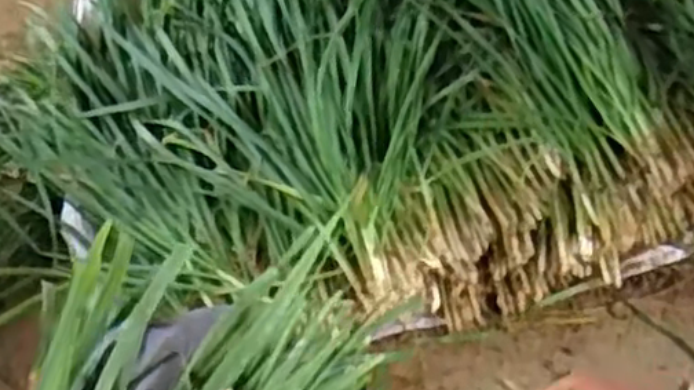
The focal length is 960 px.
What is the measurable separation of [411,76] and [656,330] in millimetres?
306

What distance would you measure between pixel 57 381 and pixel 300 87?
463 mm

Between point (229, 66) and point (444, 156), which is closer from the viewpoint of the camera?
point (444, 156)

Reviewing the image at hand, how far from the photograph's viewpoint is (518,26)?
2.576 feet

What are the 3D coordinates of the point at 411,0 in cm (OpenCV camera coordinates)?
(5.5, -16.4, 80.1)

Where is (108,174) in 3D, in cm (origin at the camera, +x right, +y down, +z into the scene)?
(-20.5, -1.9, 85.1)

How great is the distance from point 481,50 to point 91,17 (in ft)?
1.327

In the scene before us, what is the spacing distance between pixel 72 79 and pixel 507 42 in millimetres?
413

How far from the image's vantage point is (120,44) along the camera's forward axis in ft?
3.021

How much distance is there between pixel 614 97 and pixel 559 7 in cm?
9.8

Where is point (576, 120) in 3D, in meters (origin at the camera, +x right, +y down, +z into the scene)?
(0.183, -0.059, 0.747)

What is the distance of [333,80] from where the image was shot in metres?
0.757

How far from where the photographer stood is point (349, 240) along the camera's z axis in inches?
28.21

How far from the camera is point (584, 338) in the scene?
81.4 cm

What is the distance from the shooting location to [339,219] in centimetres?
72.3

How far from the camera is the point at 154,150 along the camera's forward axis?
0.844m

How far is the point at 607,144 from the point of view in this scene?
2.469 feet

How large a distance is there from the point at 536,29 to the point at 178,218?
0.338 metres

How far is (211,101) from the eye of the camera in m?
0.821
